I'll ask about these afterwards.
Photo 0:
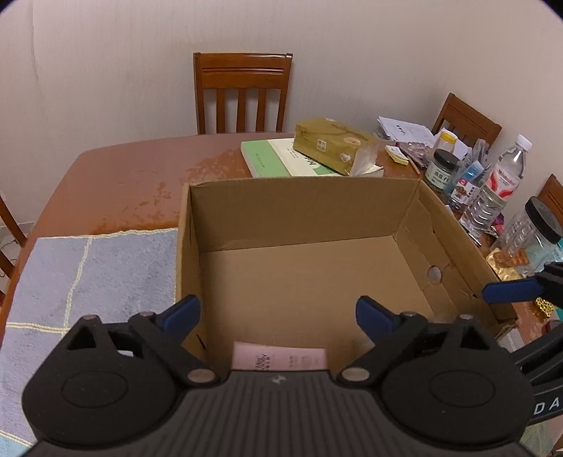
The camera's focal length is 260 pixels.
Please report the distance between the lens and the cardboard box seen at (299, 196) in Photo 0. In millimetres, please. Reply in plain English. That's 278 mm.
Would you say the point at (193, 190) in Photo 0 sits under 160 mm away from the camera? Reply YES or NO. NO
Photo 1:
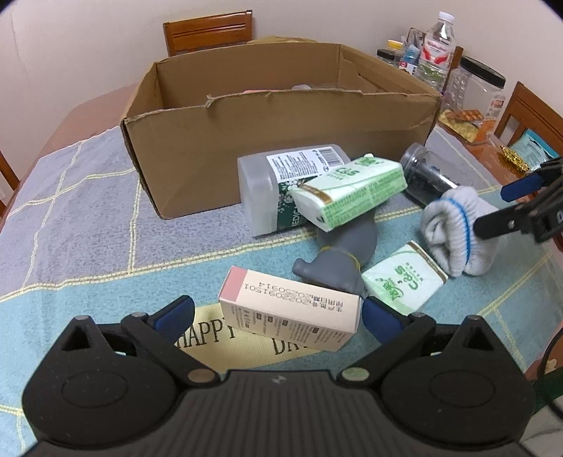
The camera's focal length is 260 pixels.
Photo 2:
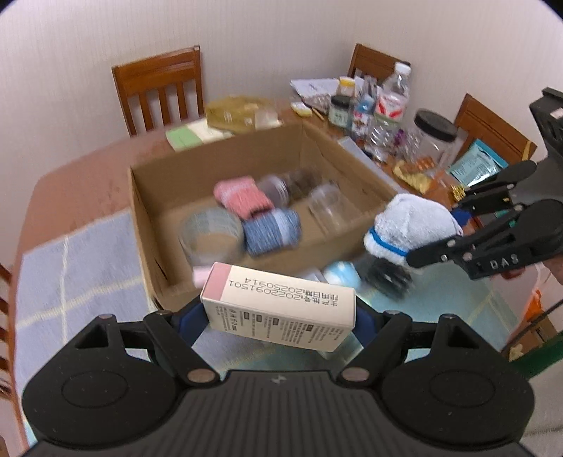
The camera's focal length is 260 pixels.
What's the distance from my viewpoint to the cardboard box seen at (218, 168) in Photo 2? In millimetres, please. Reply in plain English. The cardboard box seen at (218, 168) in Photo 2 sits about 384 mm away.
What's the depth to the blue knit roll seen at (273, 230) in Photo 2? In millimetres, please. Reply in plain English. Around 332 mm.
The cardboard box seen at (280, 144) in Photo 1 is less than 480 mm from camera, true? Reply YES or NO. YES
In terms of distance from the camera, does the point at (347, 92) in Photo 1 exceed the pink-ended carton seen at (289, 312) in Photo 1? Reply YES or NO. YES
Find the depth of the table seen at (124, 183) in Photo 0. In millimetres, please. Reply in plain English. Around 397 mm.
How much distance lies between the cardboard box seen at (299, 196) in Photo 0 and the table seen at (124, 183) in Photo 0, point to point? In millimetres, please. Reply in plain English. About 322 mm.
